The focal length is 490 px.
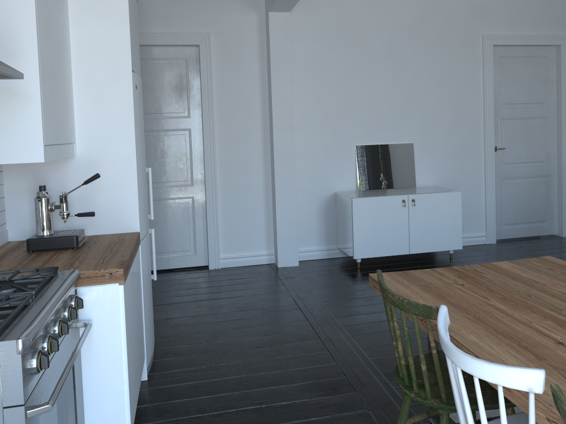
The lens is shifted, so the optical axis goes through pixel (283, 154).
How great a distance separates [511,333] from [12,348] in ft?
5.06

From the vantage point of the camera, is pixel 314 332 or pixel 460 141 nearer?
pixel 314 332

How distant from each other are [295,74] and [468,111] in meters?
2.11

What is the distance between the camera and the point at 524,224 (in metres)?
5.97

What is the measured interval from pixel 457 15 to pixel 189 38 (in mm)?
3069

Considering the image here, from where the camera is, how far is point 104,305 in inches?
79.8

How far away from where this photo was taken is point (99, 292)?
2.02 m

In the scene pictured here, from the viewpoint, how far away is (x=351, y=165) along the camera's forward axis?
543cm

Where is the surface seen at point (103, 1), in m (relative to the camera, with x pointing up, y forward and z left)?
(0.85, 2.72, 1.00)

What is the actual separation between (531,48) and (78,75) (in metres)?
5.29

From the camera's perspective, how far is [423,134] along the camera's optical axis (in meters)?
5.59

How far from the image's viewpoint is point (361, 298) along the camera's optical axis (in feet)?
13.4

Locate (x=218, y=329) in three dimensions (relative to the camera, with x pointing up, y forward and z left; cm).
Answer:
(-128, 355, 47)

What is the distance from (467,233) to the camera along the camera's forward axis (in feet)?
18.9

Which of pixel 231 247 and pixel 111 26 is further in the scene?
pixel 231 247

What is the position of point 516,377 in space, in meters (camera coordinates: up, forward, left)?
(-0.54, 1.18, -0.57)

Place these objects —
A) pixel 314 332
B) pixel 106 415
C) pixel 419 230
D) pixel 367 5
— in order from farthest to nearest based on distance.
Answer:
pixel 367 5, pixel 419 230, pixel 314 332, pixel 106 415

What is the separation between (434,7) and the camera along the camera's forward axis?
556 cm

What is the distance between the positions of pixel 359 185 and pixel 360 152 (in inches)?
14.6

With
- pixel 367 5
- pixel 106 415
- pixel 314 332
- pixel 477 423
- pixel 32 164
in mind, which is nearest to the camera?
pixel 106 415

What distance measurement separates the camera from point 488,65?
5.70 meters

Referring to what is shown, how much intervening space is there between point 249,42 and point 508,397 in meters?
4.34
